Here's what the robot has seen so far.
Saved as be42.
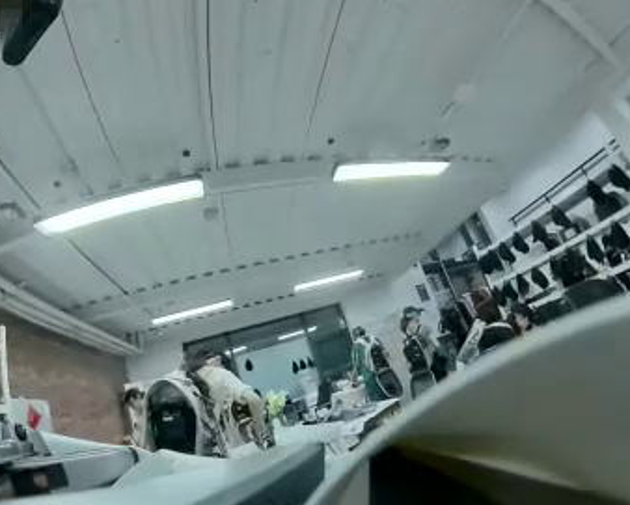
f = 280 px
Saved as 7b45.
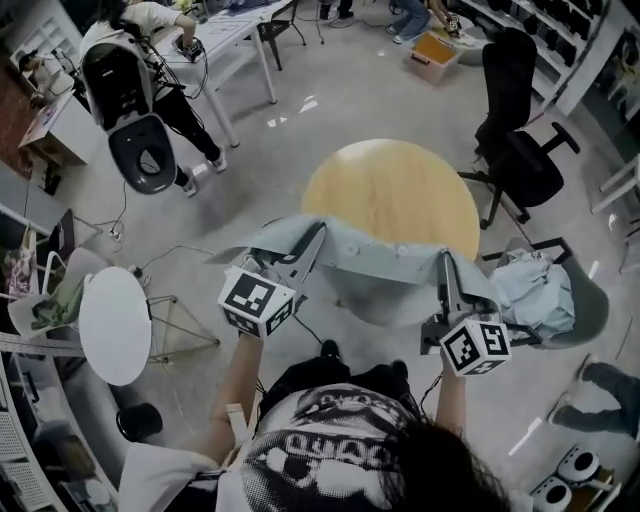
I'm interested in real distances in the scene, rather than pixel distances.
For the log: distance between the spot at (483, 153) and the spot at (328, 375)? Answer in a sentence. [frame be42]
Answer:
The actual distance between the spot at (483, 153) and the spot at (328, 375) is close to 394 cm.
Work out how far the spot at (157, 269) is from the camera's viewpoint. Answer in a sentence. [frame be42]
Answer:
From the lens, the spot at (157, 269) is about 329 cm away.
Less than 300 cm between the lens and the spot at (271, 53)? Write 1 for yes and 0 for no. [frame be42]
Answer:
1
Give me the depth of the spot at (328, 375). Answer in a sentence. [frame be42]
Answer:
The distance from the camera to the spot at (328, 375) is 427 cm.
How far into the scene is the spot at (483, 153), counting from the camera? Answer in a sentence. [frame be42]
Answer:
The spot at (483, 153) is at a depth of 308 cm.
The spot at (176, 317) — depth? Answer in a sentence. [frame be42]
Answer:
The distance from the camera to the spot at (176, 317) comes out to 383 cm.
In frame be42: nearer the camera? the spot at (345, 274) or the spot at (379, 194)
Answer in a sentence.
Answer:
Checking the spot at (345, 274) against the spot at (379, 194), the one with less depth is the spot at (379, 194).
